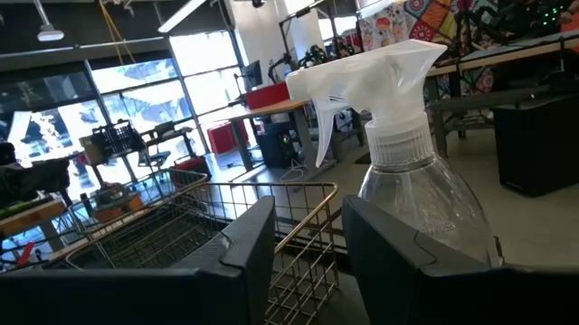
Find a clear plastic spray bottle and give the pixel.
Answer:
(408, 153)

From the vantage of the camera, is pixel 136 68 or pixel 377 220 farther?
pixel 136 68

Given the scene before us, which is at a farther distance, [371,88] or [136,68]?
[136,68]

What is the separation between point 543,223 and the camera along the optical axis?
5.243ft

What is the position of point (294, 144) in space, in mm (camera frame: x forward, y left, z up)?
(3907, -77, 212)

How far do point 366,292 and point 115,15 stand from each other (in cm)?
549.3

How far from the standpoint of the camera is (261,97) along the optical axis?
3352 millimetres

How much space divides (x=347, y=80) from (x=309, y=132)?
3.160 meters

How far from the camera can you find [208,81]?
5.236 metres

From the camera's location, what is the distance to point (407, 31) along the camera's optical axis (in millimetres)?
4690

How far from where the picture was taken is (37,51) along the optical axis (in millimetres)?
4004

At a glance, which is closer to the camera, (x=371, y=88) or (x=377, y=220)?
(x=377, y=220)

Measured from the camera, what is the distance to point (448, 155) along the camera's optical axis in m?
2.791

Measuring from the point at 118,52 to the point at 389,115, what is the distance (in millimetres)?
5318

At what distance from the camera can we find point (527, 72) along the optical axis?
8.550ft

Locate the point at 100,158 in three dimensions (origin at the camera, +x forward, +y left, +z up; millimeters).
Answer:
(3804, 2438, 33)

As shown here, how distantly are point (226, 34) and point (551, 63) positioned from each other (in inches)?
181.71

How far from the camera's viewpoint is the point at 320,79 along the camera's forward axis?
15.9cm
